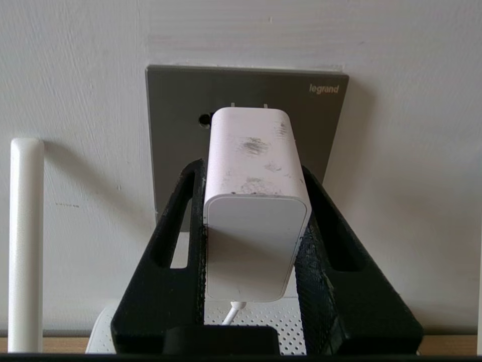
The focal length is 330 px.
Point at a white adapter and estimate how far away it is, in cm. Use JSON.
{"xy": [256, 197], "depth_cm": 9.3}
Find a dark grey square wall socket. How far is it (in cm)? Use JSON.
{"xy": [191, 91], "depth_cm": 14.1}
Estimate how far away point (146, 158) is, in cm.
16.7
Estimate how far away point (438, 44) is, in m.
0.145
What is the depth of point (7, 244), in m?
0.195
